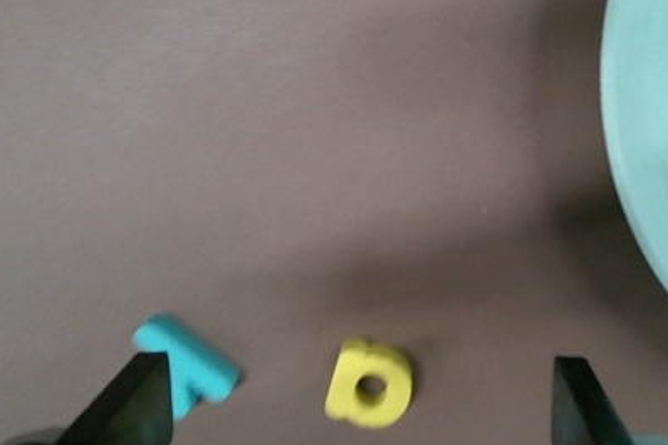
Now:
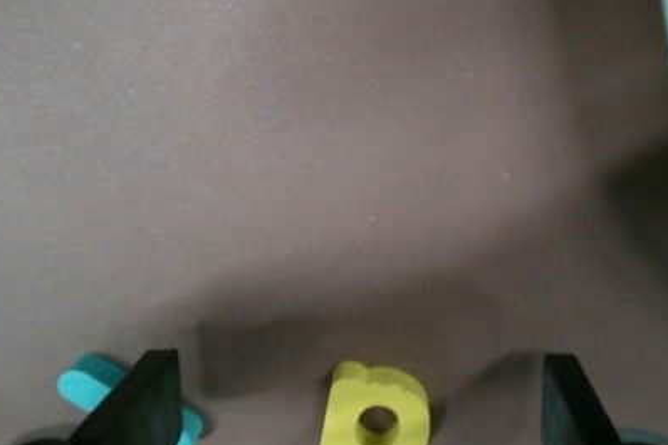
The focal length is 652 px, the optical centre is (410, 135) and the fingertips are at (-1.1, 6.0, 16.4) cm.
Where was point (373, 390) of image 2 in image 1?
[370, 362]
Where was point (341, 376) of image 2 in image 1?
[347, 349]
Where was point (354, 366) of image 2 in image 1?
[358, 342]
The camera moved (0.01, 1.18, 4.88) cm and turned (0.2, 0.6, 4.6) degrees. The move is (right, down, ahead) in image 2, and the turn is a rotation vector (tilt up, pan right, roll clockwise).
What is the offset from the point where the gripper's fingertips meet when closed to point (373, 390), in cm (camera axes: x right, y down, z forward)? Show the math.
Match in image 1: (370, 362)
Lens distortion: small, but there's too little parallax to triangulate reliably
Depth ≈ 15.2 cm
Right of the camera = (x - centre x) · depth / focal length = (373 - 410) · 15.2 / 652 = -0.9 cm
Down from the camera = (y - centre y) · depth / focal length = (390 - 135) · 15.2 / 652 = 5.9 cm
Offset = (right, down, depth) - fingertips = (-0.9, 5.9, 15.2) - (-1.1, 6.0, 16.4) = (0.2, -0.1, -1.2) cm
Is that point where the fingertips would close? yes
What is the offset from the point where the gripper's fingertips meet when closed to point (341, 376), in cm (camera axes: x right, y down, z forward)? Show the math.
Match in image 1: (347, 349)
Lens distortion: small
Without the rotation = (347, 349) rotated by (-0.2, -0.6, -4.6) degrees = (358, 356)
Disparity in y = 356 - 376 = -20 px
Pixels from centre = 356 - 135 = 221 px
Depth = (focal length · move down - pixels from centre · move ahead) / disparity = (652 · 1.18 - 221 · 4.88) / (-20) = (769.36 - 1078.48) / (-20) = -309.12 / (-20) = 15.5 cm
Right of the camera = (x - centre x) · depth / focal length = (341 - 410) · 15.5 / 652 = -1.6 cm
Down from the camera = (y - centre y) · depth / focal length = (376 - 135) · 15.5 / 652 = 5.7 cm
Offset = (right, down, depth) - fingertips = (-1.6, 5.7, 15.5) - (-1.1, 6.0, 16.4) = (-0.5, -0.3, -0.9) cm
Is that point where the fingertips would close? yes
